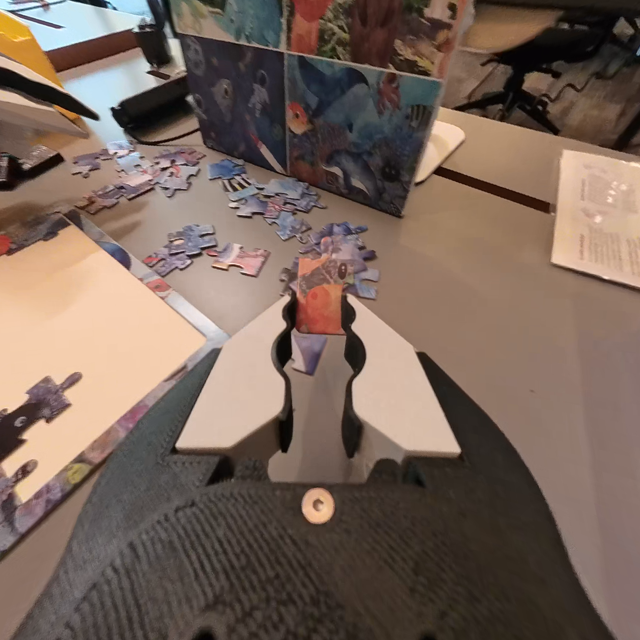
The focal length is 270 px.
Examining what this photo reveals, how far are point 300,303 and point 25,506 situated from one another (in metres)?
0.201

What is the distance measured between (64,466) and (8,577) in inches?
2.03

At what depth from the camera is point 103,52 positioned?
604 mm

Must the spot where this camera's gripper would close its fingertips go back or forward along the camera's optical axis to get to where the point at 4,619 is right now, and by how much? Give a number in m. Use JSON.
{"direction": "back", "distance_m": 0.019}

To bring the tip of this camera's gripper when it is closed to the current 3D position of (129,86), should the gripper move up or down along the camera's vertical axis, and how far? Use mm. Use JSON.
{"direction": "up", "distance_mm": 426}

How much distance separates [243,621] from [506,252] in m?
0.308

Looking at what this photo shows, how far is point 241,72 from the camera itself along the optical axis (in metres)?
0.284

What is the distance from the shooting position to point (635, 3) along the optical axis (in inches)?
6.41

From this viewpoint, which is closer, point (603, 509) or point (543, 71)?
point (603, 509)

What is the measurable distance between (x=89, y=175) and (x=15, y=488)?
0.362 metres

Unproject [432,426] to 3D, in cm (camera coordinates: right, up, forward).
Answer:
(2.9, -2.7, 6.8)

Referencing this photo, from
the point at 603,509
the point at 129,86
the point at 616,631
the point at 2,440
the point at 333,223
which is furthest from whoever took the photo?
the point at 129,86

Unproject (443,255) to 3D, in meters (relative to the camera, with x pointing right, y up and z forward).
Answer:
(0.118, 0.062, 0.257)

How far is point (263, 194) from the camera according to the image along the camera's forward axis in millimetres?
314

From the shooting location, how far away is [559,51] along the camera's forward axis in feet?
4.235

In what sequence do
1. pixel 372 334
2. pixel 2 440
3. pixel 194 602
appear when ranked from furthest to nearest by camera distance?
pixel 2 440 → pixel 372 334 → pixel 194 602

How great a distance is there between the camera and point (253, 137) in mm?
326

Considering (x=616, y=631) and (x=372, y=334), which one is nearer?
(x=372, y=334)

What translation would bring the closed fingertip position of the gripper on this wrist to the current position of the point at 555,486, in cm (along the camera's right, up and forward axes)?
(13.8, -11.2, 0.4)

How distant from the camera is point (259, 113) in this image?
0.990 feet

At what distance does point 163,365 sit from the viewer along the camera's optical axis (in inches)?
8.02

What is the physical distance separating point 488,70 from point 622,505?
132.54 inches

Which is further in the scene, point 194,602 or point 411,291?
point 411,291

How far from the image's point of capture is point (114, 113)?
1.220 ft

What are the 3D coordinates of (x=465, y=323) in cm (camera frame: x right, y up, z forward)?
(11.7, -0.3, 21.6)

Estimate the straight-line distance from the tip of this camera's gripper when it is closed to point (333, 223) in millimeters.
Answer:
155
